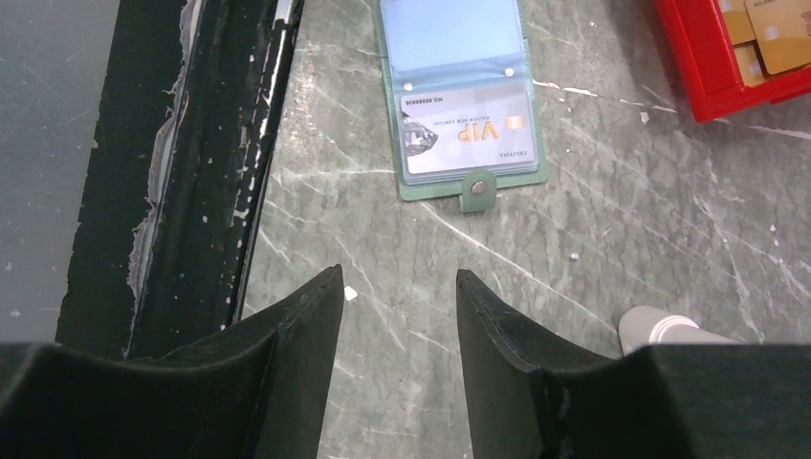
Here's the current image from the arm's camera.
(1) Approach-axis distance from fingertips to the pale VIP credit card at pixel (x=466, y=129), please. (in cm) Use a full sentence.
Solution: Along the tool axis, the pale VIP credit card at pixel (x=466, y=129) sits beyond the tool tip by 15.1cm.
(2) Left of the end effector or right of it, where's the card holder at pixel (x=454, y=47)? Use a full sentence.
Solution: The side of the gripper that the card holder at pixel (x=454, y=47) is on is the right.
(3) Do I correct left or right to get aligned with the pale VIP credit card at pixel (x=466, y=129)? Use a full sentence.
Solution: From the hand's current position, the pale VIP credit card at pixel (x=466, y=129) is to the right.
